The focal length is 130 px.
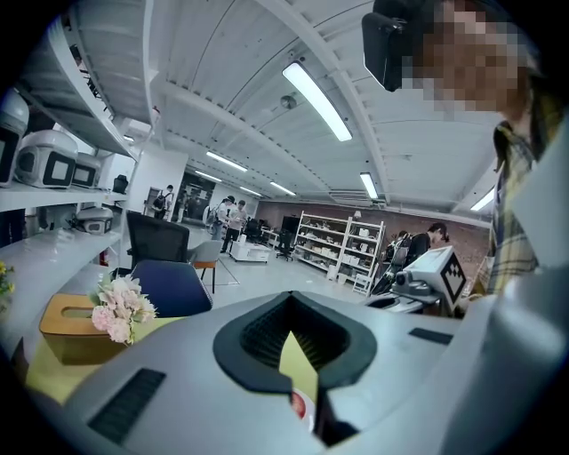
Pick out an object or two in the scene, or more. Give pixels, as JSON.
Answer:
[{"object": "apple", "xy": [298, 406]}]

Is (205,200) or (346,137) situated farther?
(205,200)

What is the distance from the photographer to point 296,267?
4138 mm

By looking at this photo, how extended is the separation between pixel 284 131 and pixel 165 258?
275.3 cm

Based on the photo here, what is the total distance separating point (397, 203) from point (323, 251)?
9.675 feet

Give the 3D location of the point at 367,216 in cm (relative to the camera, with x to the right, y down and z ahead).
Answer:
(274.8, -33.3, 416.6)

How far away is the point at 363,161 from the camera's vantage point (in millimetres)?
2533

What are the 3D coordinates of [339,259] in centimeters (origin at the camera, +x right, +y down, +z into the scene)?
(169.8, 106.7, 412.5)

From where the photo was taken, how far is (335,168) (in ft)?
10.589

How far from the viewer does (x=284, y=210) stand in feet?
17.798

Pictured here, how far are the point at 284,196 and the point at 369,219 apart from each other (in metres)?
3.281

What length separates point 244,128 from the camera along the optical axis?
7.447 feet

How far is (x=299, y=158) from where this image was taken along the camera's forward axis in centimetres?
325.6

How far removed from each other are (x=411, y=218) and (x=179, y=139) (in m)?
7.481

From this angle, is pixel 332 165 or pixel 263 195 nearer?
pixel 332 165

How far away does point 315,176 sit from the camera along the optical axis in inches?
156.67

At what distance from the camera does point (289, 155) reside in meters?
3.153

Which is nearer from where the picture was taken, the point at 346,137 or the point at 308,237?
the point at 346,137
